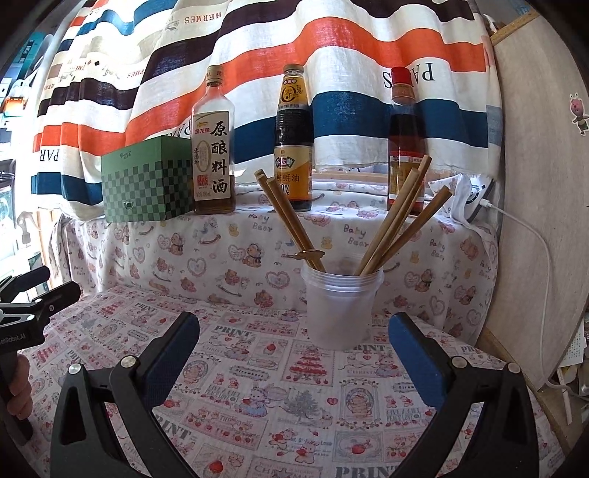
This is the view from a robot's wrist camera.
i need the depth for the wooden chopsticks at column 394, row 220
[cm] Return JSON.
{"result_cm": 19.3}
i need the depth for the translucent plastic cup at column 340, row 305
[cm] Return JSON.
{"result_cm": 22.9}
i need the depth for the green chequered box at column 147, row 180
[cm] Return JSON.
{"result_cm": 28.8}
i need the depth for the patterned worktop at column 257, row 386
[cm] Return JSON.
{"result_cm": 19.7}
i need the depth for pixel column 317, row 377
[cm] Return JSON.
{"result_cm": 21.2}
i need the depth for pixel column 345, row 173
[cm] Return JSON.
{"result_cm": 43.4}
